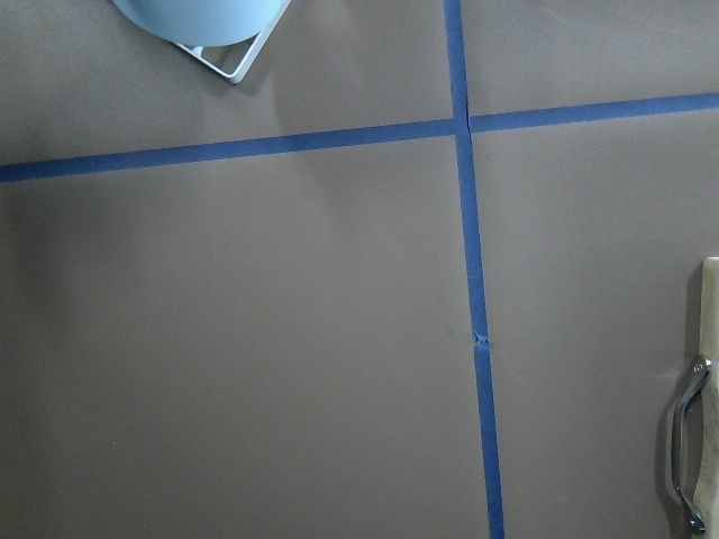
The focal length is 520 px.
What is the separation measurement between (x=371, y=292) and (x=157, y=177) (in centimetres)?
14.6

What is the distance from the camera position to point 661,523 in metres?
0.344

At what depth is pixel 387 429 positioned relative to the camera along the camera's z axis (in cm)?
33.2

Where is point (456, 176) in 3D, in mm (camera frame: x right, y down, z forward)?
(59, -58, 319)

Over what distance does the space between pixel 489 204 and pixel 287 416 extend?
0.598 feet

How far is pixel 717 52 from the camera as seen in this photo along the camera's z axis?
316 millimetres

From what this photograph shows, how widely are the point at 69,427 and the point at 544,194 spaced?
32.9 cm

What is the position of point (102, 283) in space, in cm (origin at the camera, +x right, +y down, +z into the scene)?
(-15.7, 0.7, 31.8)

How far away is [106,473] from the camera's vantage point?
1.080 feet

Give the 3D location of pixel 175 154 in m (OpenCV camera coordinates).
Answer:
(-0.110, -0.071, 0.312)

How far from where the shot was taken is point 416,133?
315 mm

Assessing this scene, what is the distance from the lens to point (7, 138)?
0.309 meters

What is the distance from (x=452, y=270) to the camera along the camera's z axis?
1.063 ft

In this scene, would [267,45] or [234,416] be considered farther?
[234,416]

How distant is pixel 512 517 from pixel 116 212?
316 mm

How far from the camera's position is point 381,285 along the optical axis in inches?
12.74

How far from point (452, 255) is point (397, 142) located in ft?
0.252

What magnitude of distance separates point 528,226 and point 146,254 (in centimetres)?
23.4

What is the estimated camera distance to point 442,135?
31.6 cm
